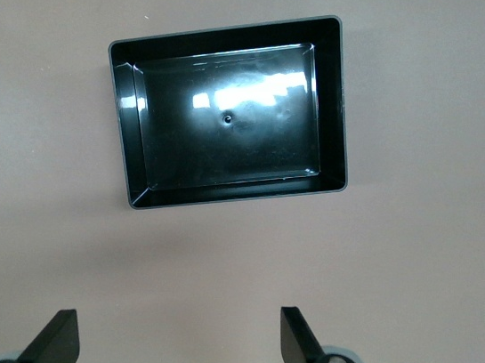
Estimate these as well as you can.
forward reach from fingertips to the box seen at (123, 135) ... 37.4 cm
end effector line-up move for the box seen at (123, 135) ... left: 10.6 cm, up: 9.8 cm
